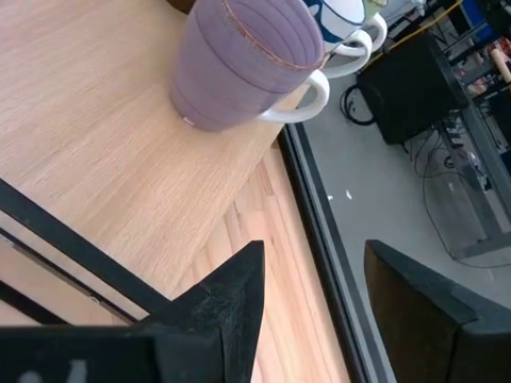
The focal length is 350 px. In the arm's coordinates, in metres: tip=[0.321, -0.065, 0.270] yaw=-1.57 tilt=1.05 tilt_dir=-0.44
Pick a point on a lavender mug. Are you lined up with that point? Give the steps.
Lavender mug: at (251, 46)
Spot straight below the gripper: (162, 321)
Gap right in the picture ~ -0.011 m (measured in the arm's xy plane; from this camera angle, the point appears right of the landing spot)
Gap up in the picture ~ 0.135 m
Picture right, in the arm's axes = (cos(yaw), sin(yaw)) = (cos(-1.57), sin(-1.57)) = (0.001, -1.000)
Picture up, in the arm's axes = (-sin(yaw), cos(yaw)) = (1.000, 0.001)
Move = gap right * picture right + gap up * picture up = -0.011 * (0.001, -1.000) + 0.135 * (1.000, 0.001) = (0.135, 0.011) m
New position = tip + move = (0.321, -0.065) + (0.135, 0.011) = (0.456, -0.054) m
Length of the move = sqrt(0.135**2 + 0.011**2) = 0.135 m
Lined up (within 0.02 m)? 0.135 >= 0.02, so no
